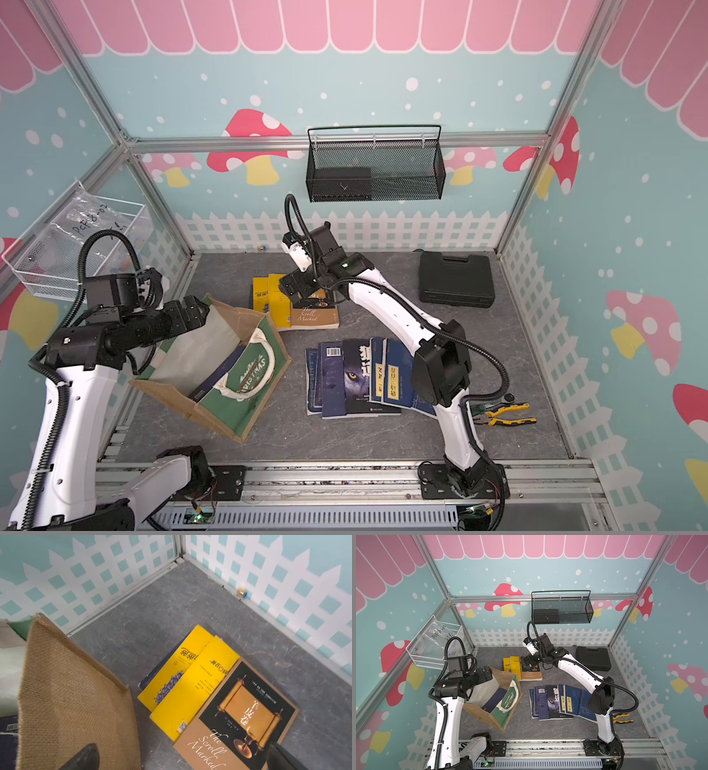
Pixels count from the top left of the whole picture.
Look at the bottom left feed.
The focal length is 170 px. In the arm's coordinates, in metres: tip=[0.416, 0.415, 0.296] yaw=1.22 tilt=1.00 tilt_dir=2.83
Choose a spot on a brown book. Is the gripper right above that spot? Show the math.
Brown book: pixel (232, 731)
Going straight down, the gripper lands at: (190, 765)
Error right in the image ≈ 0.077 m
Error up in the image ≈ 0.053 m
Image right, in the arm's axes = (cos(yaw), sin(yaw)) = (cos(1.22), sin(1.22)) = (0.344, 0.939)
Image up, in the arm's axes = (-sin(yaw), cos(yaw)) = (-0.939, 0.344)
Move = error right × image right + error up × image up = 0.077 × (0.344, 0.939) + 0.053 × (-0.939, 0.344) = (-0.023, 0.091) m
New position = tip + move = (0.416, 0.415) + (-0.023, 0.091) = (0.393, 0.506) m
Distance to move = √((-0.023)² + 0.091²) = 0.094 m
Lined up (within 0.02 m)? 0.094 ≥ 0.02, so no
